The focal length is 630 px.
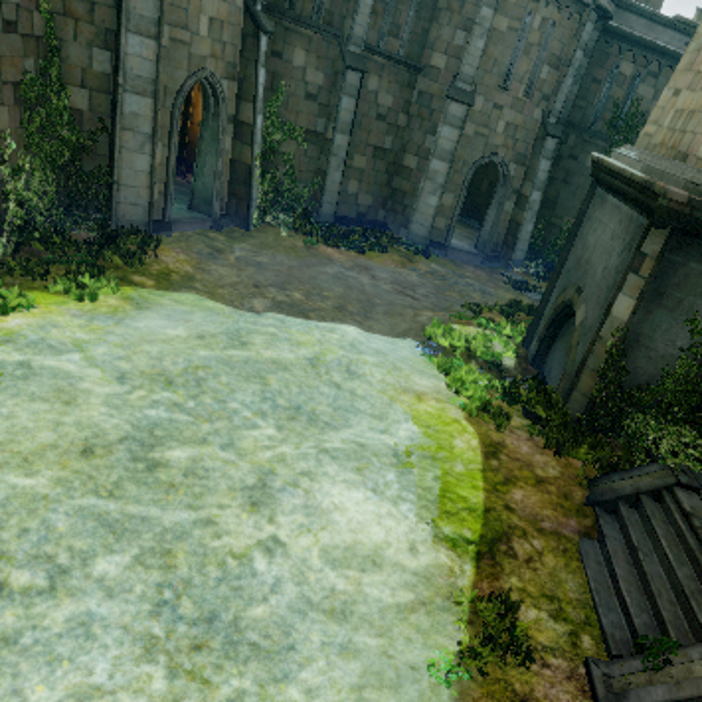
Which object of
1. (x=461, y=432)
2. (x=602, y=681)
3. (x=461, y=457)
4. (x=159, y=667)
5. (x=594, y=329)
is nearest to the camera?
(x=159, y=667)

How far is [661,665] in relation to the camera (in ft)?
22.1

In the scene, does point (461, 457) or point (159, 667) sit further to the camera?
point (461, 457)

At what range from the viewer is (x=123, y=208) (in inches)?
647

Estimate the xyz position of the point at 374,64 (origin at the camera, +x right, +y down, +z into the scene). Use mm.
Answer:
(1013, -9638, 22974)

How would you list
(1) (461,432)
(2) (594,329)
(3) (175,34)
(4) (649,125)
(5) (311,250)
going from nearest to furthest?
(1) (461,432) < (2) (594,329) < (4) (649,125) < (3) (175,34) < (5) (311,250)

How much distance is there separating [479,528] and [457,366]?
5697 mm

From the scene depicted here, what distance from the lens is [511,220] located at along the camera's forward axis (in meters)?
26.1

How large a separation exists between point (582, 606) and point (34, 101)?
14.6 m

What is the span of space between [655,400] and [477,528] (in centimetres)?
532

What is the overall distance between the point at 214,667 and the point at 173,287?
983cm

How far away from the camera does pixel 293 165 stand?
22.4 metres

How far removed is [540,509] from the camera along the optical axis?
9564 mm

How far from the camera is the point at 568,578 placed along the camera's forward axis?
8.50 metres

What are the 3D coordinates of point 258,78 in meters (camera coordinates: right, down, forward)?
(-2.35, -7.31, 18.79)

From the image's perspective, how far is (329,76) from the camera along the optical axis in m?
22.1

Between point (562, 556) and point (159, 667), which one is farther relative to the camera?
point (562, 556)

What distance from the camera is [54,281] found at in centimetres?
1290

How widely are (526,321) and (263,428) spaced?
11.0 meters

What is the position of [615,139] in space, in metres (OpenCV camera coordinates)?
(10.98, -8.59, 25.83)

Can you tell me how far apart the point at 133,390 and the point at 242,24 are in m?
12.7

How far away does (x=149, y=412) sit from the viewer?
9177 mm
